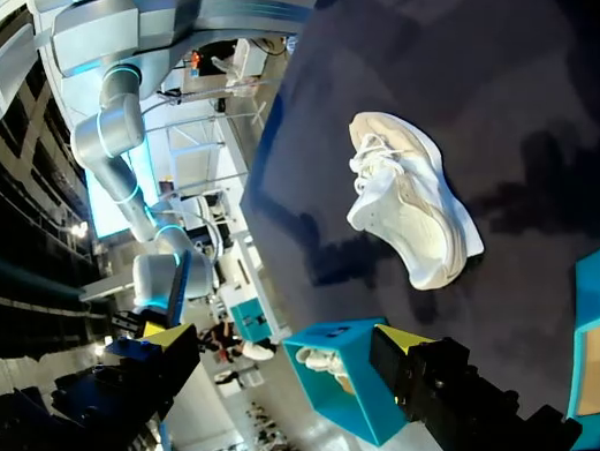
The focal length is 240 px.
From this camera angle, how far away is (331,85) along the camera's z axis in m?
0.446

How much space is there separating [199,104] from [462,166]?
3.991 m

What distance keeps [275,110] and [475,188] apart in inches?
22.55

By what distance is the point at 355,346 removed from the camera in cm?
44.3

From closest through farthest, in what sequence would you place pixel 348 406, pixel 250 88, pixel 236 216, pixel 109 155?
pixel 109 155 → pixel 348 406 → pixel 250 88 → pixel 236 216

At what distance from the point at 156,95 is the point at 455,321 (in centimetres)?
341.4

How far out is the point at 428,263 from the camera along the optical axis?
28.1 centimetres

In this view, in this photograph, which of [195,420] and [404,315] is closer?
[404,315]

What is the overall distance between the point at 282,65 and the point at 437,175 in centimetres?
202.9

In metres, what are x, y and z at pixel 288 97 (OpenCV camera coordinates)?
(-0.026, -0.340, 0.583)

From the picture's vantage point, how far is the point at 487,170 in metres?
0.245

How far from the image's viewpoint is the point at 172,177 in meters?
3.676

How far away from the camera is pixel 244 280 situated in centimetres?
171.8

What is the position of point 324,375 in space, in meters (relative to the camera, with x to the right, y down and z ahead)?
(0.092, 0.520, 0.734)

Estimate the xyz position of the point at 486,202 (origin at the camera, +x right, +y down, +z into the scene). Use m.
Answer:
(0.253, -0.034, 0.258)

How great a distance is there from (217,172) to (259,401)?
725.8 centimetres

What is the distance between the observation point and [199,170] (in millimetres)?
4199

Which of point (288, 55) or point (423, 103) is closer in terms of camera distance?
point (423, 103)

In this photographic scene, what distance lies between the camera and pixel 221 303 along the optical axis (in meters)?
4.200

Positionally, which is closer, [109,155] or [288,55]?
[109,155]

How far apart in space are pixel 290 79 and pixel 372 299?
57.7cm

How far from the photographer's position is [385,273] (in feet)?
1.537

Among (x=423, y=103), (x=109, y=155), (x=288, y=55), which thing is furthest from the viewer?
(x=288, y=55)
